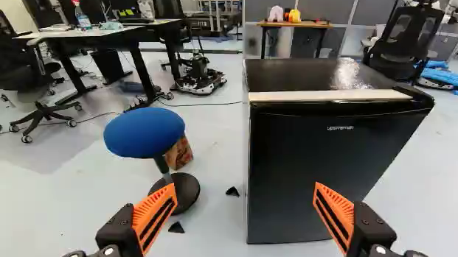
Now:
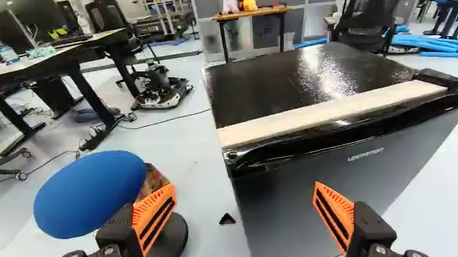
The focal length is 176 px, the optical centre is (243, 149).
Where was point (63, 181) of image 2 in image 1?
[130, 118]
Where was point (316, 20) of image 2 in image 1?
[354, 41]
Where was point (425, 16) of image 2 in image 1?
out of view
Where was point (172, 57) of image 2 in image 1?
[213, 52]
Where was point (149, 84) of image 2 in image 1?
[190, 71]
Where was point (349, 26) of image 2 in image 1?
[382, 51]
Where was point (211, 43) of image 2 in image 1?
[251, 45]
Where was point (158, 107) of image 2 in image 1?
[193, 92]
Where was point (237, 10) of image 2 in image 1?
[282, 20]
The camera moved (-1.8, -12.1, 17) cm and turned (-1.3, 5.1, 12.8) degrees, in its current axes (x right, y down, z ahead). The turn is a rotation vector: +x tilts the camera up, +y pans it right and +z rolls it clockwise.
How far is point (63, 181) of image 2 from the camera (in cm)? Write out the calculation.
Same point in image 1: (130, 118)
Lens distortion: small
Corrected for the turn = (130, 118) rotated by (1.3, -5.1, -12.8) degrees = (101, 141)
Shift in y = 141 - 181 = -40 px
Pixels from centre = 141 - 149 = -8 px
Depth = (focal length × move down - pixels from centre × move ahead) / shift = (176 × (-12.1) - (-8) × 17) / (-40) = (-2129.6 - (-136)) / (-40) = -1993.6 / (-40) = 49.8 cm
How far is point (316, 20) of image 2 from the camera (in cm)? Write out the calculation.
Same point in image 1: (354, 41)
Lens distortion: small
Corrected for the turn = (354, 41) rotated by (1.3, -5.1, -12.8) degrees = (309, 21)
Shift in x = 309 - 316 = -7 px, too small to triangulate
Estimated depth ≈ 268.9 cm
